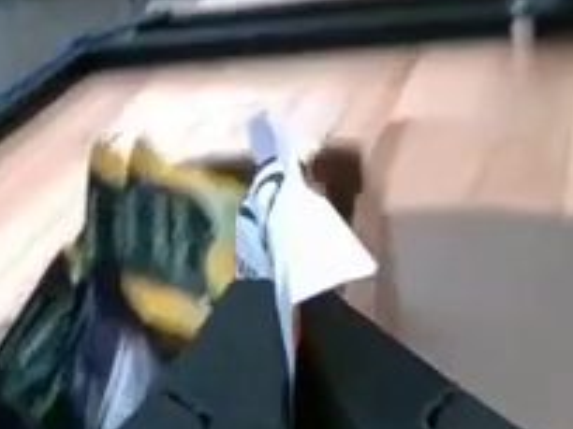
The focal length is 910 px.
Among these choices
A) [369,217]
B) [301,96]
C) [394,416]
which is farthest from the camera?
[301,96]

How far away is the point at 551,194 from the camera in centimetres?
38.5

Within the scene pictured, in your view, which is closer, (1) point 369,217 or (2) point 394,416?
(2) point 394,416

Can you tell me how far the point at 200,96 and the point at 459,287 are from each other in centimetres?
28.0

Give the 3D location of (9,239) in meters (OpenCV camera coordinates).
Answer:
(-0.137, 0.012, 0.438)

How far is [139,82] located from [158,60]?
34 millimetres

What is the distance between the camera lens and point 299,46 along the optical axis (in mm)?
613

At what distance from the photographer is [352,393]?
77 millimetres

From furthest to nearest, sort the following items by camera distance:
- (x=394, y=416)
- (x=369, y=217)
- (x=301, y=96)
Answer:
(x=301, y=96) → (x=369, y=217) → (x=394, y=416)

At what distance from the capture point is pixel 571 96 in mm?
471

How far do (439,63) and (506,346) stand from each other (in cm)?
28.1

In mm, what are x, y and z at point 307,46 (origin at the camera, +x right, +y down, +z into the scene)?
(13, -113, 610)

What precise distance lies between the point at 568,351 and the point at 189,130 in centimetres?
28.6

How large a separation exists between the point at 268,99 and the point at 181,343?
0.32 metres

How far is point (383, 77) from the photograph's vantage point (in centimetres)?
54.1

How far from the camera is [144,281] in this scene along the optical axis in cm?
24.9

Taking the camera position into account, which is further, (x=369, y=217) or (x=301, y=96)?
(x=301, y=96)

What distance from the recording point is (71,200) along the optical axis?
46.7 centimetres

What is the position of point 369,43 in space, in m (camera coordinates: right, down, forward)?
(0.052, -0.112, 0.596)

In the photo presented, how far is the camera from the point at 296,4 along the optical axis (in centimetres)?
67.0

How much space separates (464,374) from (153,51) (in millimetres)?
420

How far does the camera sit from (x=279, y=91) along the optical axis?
1.817ft
